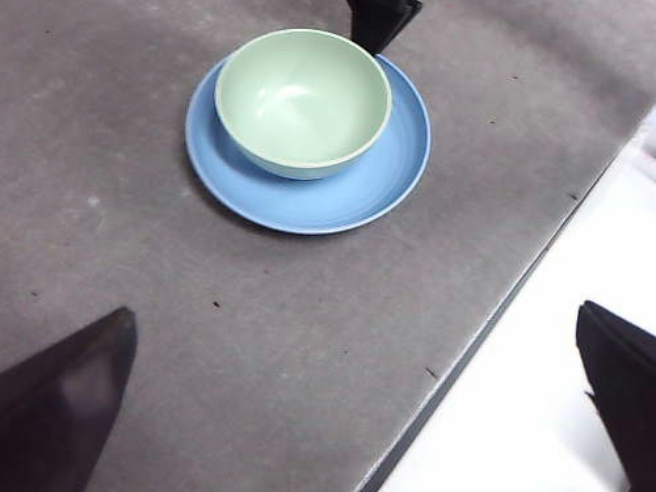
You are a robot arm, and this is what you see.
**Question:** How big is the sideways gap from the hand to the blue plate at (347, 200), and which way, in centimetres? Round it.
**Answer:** Left by 1 centimeter.

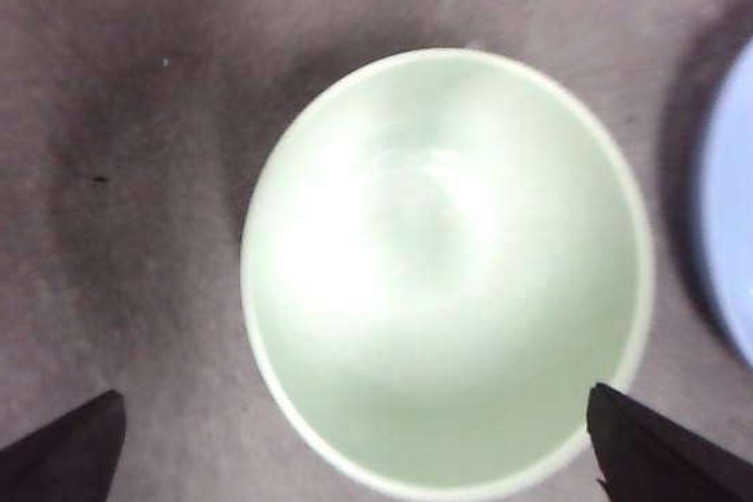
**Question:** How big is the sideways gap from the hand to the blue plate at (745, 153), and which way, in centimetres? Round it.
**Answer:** Right by 17 centimeters.

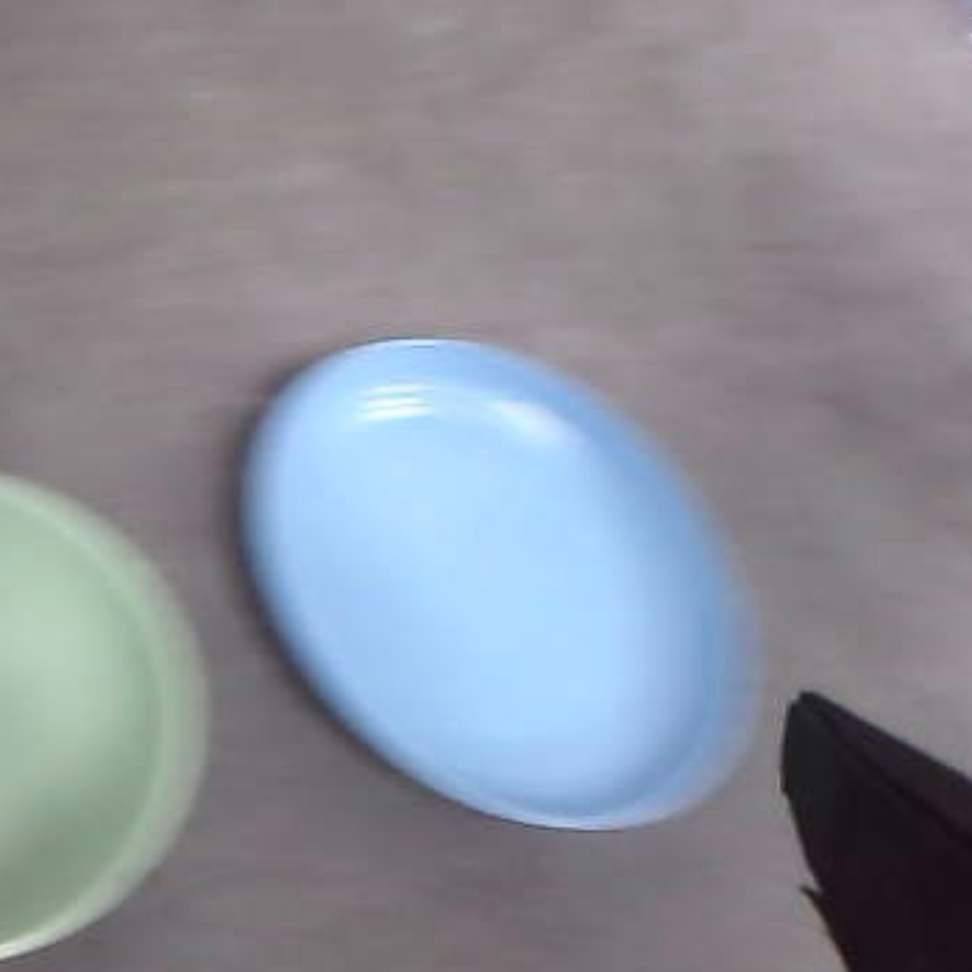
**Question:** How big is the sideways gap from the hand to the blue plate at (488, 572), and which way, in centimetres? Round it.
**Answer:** Right by 6 centimeters.

